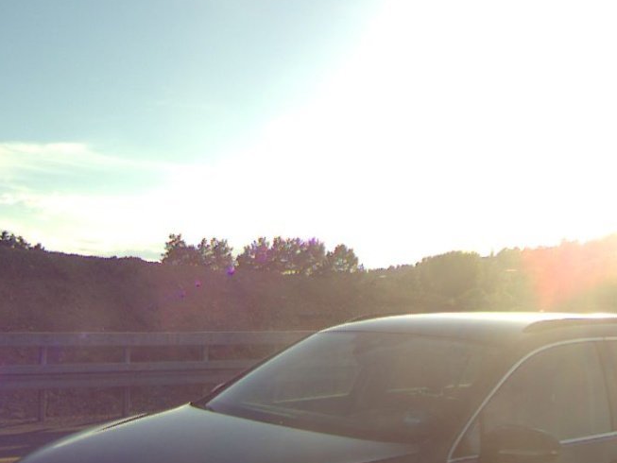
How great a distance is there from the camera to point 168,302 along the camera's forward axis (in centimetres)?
2191

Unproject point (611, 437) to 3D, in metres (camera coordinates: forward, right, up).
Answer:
(3.96, 1.18, -0.80)

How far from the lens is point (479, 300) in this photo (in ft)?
102

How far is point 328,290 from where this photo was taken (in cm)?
2626

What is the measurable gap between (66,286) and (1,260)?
1592mm

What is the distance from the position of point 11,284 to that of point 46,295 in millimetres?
848

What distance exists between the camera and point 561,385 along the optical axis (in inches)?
252

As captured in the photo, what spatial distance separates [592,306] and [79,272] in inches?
812

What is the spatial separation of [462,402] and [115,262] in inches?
678

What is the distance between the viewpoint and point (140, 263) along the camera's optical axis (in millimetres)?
22949

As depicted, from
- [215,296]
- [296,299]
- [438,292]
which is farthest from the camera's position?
[438,292]

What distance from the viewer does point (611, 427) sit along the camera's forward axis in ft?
13.4

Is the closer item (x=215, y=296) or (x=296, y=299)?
(x=215, y=296)

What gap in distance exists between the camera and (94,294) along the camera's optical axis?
2092 cm

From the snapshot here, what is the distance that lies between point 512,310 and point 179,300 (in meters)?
12.5

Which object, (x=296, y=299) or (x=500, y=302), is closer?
(x=296, y=299)

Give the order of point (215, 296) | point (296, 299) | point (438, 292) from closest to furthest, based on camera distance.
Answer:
point (215, 296) → point (296, 299) → point (438, 292)

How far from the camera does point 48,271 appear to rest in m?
20.7

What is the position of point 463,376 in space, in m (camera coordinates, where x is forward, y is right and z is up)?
(5.77, 0.89, -0.84)

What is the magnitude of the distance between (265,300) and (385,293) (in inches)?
212

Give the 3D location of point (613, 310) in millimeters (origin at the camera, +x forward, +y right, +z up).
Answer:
(34945, 10316, -2744)

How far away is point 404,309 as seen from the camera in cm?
2690
